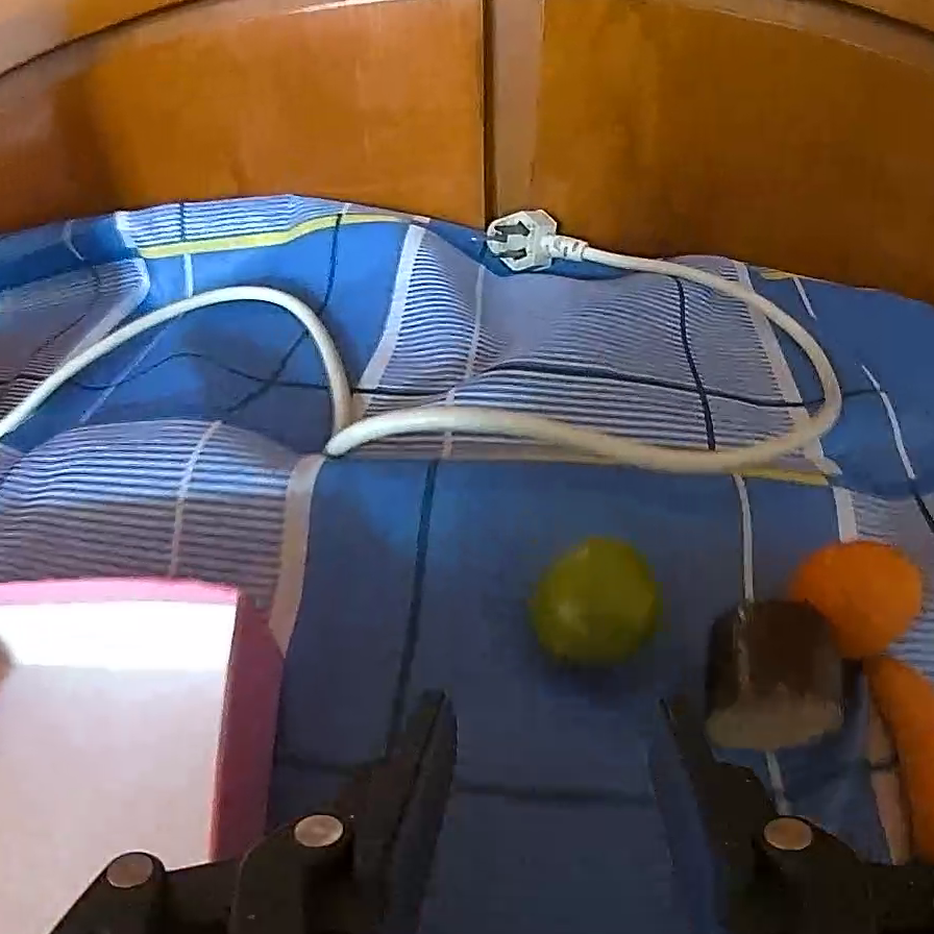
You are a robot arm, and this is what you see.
Is the green tomato at x=597, y=593 to the left or right of the pink-rimmed box at x=117, y=706 in the image?
A: right
B: left
=> A: right
Is the green tomato at x=597, y=593 slimmer than 2 centimeters?
A: No
B: Yes
=> A: No
